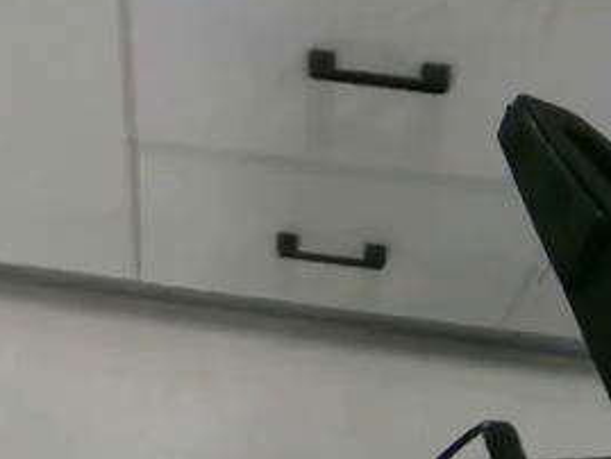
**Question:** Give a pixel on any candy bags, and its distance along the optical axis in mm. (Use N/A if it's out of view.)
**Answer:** N/A

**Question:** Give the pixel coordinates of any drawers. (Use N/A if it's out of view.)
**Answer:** 378,76

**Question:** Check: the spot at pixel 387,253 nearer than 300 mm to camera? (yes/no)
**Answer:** No.

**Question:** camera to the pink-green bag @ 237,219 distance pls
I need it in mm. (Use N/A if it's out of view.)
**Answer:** N/A

